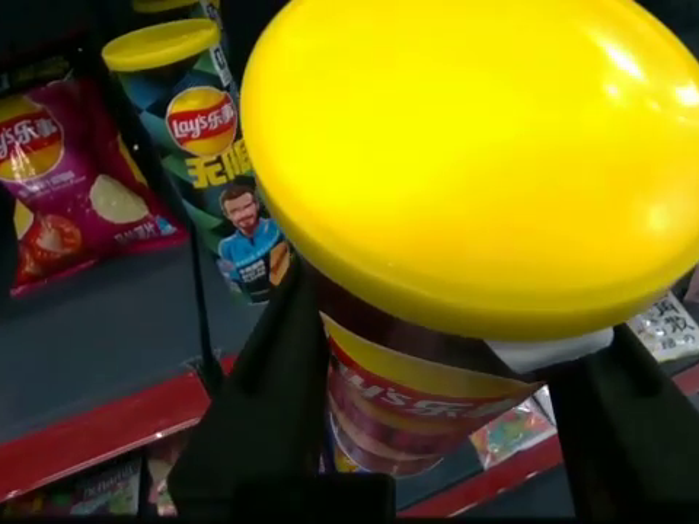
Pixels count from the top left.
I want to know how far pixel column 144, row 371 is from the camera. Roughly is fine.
Its depth is about 37cm.

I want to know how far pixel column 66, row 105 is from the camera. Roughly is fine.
Its depth is about 47cm.

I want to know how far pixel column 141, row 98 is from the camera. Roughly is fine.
Its depth is about 30cm.

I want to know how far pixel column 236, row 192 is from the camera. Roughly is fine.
Its depth is about 34cm.

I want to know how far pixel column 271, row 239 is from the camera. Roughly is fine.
Its depth is about 38cm.

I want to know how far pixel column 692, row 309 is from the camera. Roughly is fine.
Its depth is about 78cm.

